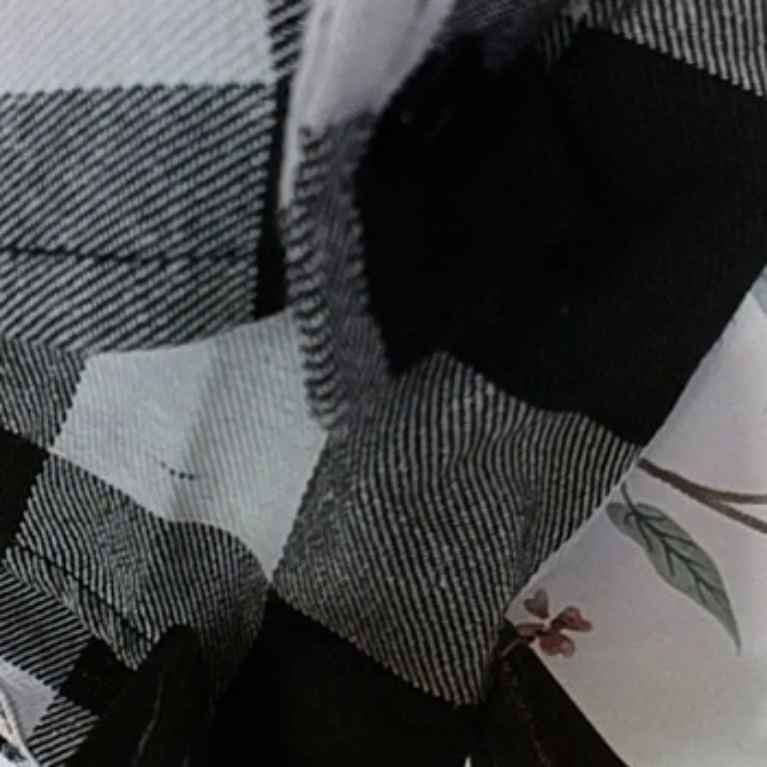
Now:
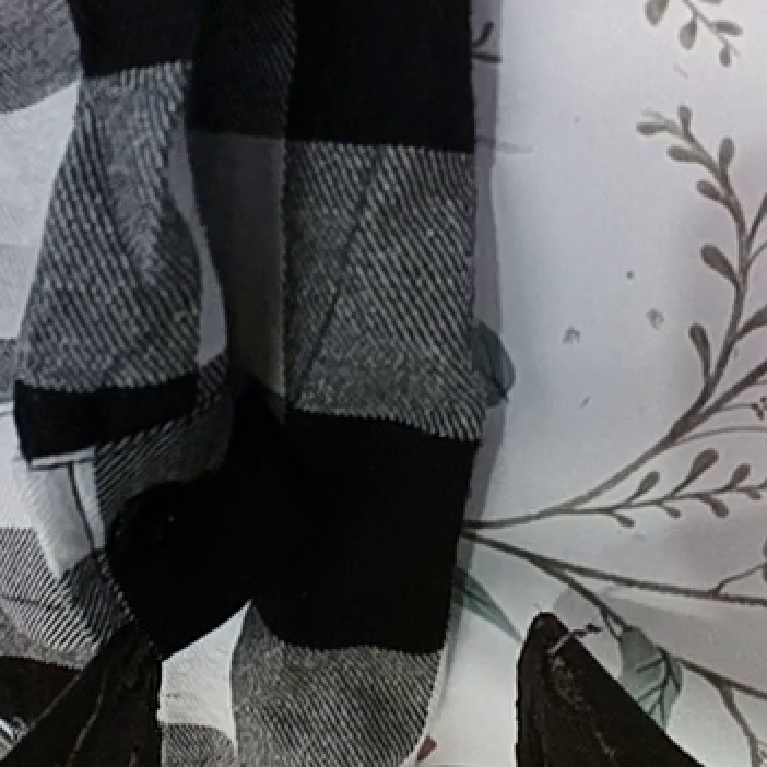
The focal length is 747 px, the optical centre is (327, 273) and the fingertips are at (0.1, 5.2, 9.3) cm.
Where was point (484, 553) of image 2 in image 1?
[736, 530]
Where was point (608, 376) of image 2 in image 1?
out of view
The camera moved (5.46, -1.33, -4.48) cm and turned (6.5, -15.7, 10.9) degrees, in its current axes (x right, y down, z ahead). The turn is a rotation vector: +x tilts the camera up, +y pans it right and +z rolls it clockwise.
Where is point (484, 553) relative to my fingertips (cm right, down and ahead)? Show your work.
In image 1: (736, 530)
Lens distortion: too large to triangulate
Estimated depth ≈ 10.5 cm
Right of the camera ≈ 2.3 cm
Down from the camera ≈ 4.2 cm
From the fingertips = (right, down, depth) - fingertips = (2.3, 4.2, 10.5) - (0.1, 5.2, 9.3) = (2.2, -1.0, 1.2) cm
Would closing now pinch that exact spot? maybe
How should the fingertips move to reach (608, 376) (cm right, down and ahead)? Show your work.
In image 1: out of view, so can't triangulate
Estimated depth ≈ 9.3 cm
Right of the camera ≈ 3.7 cm
Down from the camera ≈ 1.4 cm
From the fingertips = (right, down, depth) - fingertips = (3.7, 1.4, 9.3) - (0.1, 5.2, 9.3) = (3.6, -3.8, 0.0) cm
Would closing now pinch that exact spot? no
